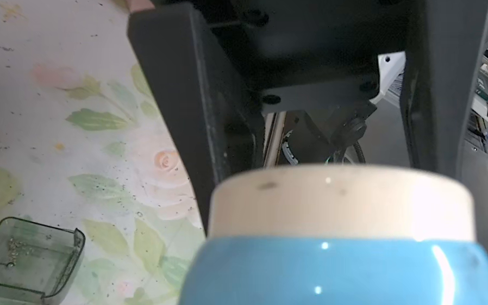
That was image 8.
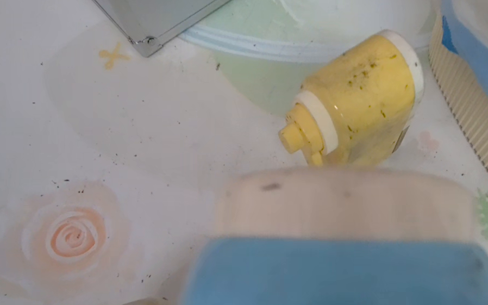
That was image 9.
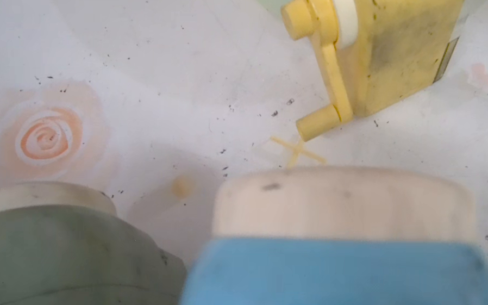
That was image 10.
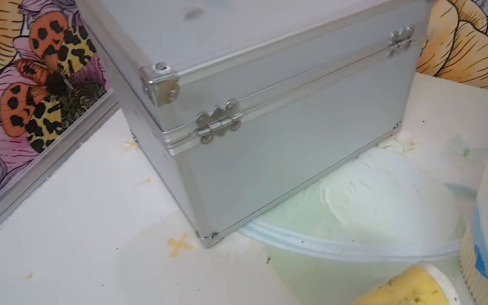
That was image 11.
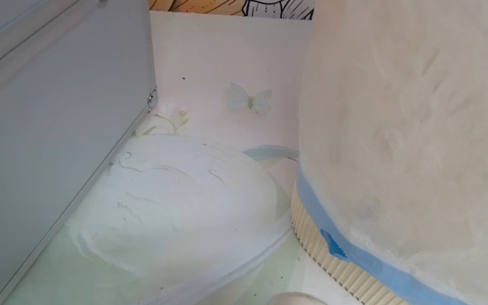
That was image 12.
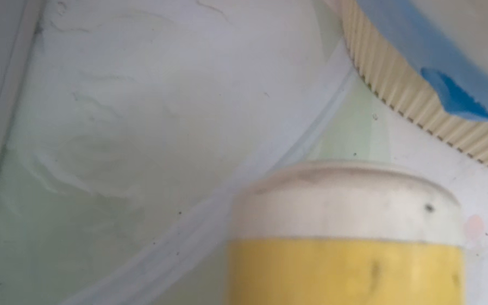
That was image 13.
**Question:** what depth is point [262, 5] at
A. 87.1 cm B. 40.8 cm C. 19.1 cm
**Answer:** C

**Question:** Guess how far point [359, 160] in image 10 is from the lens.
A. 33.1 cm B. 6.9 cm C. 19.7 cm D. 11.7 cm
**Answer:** C

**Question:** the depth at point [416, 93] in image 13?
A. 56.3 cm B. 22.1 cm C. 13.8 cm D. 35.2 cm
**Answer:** C

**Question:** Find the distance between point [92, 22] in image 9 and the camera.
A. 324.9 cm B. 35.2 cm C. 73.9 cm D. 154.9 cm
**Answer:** B

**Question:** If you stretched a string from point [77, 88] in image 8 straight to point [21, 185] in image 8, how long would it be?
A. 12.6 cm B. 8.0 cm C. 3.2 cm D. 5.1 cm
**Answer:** A

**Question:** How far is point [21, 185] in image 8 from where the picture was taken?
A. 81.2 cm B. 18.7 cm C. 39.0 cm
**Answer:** C

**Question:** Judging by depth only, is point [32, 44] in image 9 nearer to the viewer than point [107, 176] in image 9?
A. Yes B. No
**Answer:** B

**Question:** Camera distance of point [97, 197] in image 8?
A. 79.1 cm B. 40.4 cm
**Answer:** B

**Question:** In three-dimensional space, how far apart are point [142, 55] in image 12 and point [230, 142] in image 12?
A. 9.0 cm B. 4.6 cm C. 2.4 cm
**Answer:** A

